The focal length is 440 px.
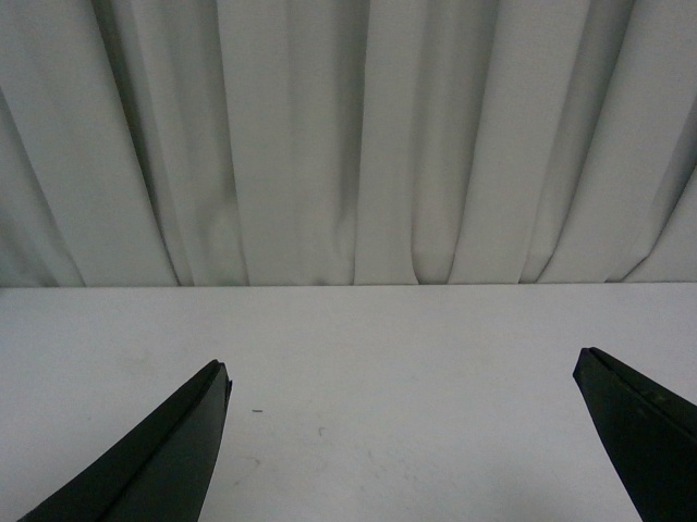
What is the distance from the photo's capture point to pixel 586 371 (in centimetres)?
9.8

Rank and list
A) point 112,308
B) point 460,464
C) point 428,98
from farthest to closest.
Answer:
point 112,308 → point 428,98 → point 460,464

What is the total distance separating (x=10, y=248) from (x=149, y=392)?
1.042 ft

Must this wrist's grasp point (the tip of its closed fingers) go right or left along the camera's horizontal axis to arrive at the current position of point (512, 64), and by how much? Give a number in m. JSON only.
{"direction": "right", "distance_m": 0.148}

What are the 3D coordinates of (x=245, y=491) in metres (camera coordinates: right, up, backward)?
(-0.084, -0.183, -0.349)

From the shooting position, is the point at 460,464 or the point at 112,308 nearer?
the point at 460,464

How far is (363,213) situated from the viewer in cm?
51.3

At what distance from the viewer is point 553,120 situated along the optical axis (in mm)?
437

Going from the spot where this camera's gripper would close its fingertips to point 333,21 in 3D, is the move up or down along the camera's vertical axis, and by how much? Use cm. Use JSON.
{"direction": "up", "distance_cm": 25.5}

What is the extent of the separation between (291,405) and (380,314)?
0.174 meters

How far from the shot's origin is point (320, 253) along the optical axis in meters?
0.565

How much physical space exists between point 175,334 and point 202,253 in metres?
0.113

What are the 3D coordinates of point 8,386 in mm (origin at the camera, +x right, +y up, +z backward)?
(-357, -127, -450)

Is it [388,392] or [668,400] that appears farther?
[388,392]

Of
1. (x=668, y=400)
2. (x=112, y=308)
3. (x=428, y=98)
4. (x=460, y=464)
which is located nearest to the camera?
(x=668, y=400)

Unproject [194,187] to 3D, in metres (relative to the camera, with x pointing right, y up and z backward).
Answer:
(-0.183, 0.094, -0.514)

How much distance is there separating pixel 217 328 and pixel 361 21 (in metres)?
0.374

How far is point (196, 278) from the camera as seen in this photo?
1.965ft

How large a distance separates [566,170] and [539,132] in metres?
0.078

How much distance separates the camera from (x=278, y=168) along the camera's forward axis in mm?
484

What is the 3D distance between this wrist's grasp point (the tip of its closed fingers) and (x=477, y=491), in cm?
31.0

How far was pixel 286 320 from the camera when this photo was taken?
54.0cm

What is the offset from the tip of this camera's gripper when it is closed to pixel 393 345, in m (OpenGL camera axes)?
(0.044, -0.069, -0.401)

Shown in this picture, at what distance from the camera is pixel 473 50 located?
0.429m

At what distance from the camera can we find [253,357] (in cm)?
48.5

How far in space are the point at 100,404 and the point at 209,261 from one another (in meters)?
0.221

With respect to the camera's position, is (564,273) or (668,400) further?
(564,273)
